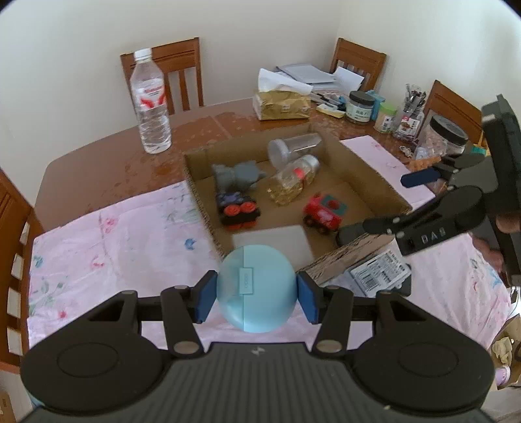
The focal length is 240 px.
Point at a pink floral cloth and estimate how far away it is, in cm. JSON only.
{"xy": [114, 247], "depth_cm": 31.2}
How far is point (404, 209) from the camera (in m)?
0.287
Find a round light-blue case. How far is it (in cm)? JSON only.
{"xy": [257, 286], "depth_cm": 13.4}
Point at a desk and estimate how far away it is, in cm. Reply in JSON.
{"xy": [98, 169], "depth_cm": 43.8}
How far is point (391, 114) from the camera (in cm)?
52.1
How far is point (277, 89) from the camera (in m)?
0.533
